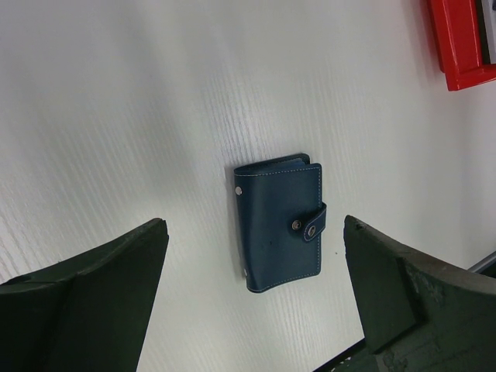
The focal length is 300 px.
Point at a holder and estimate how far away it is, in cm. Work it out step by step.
Position in the image: (278, 225)
Edges: (275, 159), (290, 281)
Size in the image = √((290 - 275)² + (281 - 159)²) = 123 px
Physical size ≈ 10.8 cm
Distance = focal length · physical size / size in the image = 300 · 10.8 / 123 = 26.3 cm
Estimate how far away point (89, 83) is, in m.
0.188
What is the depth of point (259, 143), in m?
0.244
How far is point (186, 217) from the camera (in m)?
0.233
